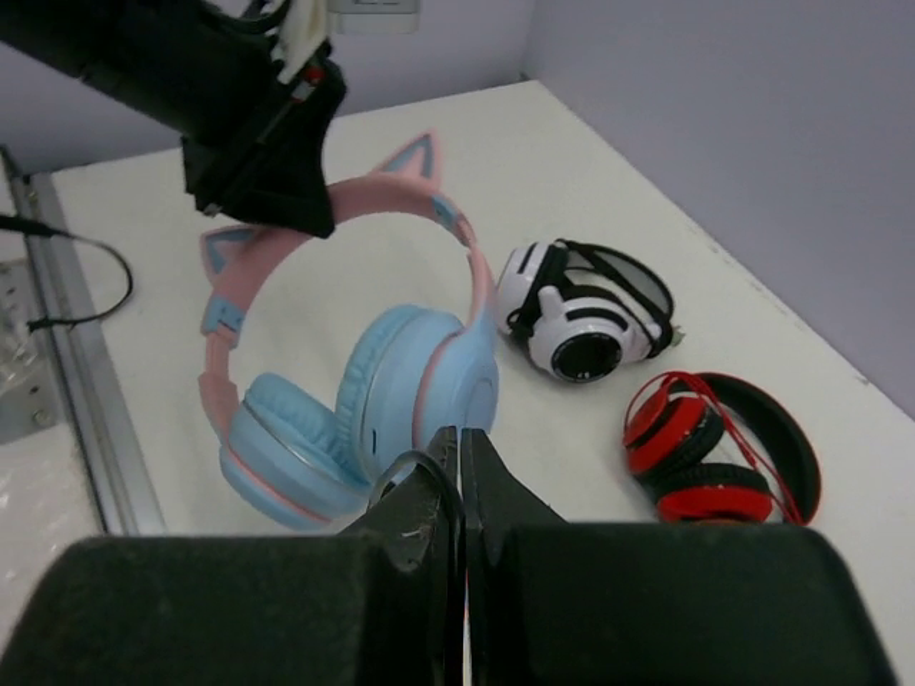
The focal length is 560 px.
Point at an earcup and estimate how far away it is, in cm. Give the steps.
Location: (704, 492)
Edges: (651, 492), (769, 492)
Size in pixels = 769 - 651 = 118 px
Physical size ≈ 8.6 cm
Depth = focal length · physical size / size in pixels = 560 · 8.6 / 118 = 40.8 cm
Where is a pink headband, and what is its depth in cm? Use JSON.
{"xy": [243, 256], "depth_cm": 36.5}
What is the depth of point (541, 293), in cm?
48.8
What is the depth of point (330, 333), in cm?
54.8
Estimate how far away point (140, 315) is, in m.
0.53
